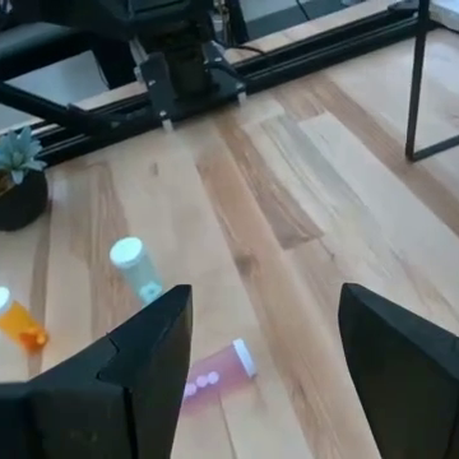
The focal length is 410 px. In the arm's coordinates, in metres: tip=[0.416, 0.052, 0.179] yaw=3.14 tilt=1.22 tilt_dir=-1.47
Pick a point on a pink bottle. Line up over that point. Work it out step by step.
Pink bottle: at (213, 374)
Spot straight below the gripper: below the image
Error right in the image: about -0.070 m
Error up in the image: about 0.083 m
Image right, in the arm's axes = (cos(yaw), sin(yaw)) = (cos(3.14), sin(3.14)) = (-1.000, 0.002)
Image up, in the arm's axes = (-sin(yaw), cos(yaw)) = (-0.002, -1.000)
Move = error right * image right + error up * image up = -0.070 * (-1.000, 0.002) + 0.083 * (-0.002, -1.000) = (0.070, -0.083) m
Goal = tip + move = (0.416, 0.052) + (0.070, -0.083) = (0.486, -0.031) m
Length of the move = sqrt(0.070^2 + (-0.083)^2) = 0.109 m
Lined up already (within 0.02 m)? 0.109 >= 0.02, so no
